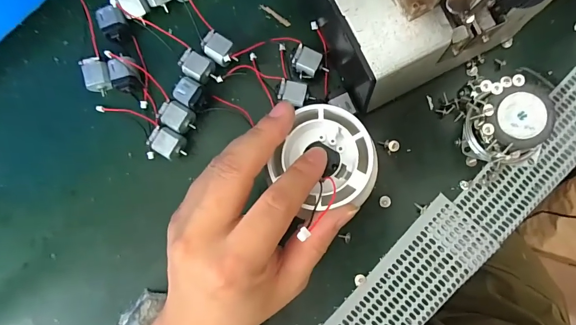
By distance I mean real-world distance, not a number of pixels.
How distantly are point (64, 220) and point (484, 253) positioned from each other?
0.318m

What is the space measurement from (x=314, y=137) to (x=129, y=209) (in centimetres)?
17.4

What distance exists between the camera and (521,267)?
0.357 m

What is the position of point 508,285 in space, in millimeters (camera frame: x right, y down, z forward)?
(234, 130, 345)

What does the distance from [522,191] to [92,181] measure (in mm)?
327

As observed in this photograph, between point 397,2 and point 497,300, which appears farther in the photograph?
point 497,300

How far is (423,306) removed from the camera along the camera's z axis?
0.783 feet

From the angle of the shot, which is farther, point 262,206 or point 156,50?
point 156,50

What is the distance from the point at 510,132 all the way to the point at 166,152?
0.241 meters

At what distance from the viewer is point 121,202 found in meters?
0.290

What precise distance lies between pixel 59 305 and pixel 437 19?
332 millimetres

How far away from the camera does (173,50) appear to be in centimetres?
27.3

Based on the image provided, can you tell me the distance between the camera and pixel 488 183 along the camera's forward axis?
243mm

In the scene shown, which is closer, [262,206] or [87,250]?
[262,206]

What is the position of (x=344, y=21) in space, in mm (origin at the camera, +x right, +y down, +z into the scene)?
(32, -75, 192)

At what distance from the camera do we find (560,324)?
33.5 cm

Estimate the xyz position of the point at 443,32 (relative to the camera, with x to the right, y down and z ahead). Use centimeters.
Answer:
(8.3, -6.8, 18.3)

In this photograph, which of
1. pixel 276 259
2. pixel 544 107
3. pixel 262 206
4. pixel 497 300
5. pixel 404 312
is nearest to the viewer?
pixel 262 206

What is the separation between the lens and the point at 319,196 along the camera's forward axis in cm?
18.1

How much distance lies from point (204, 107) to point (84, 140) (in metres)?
0.103

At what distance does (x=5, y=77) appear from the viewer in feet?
1.001

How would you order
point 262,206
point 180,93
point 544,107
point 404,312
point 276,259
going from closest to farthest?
1. point 262,206
2. point 276,259
3. point 544,107
4. point 404,312
5. point 180,93

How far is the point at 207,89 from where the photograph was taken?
28.1 centimetres
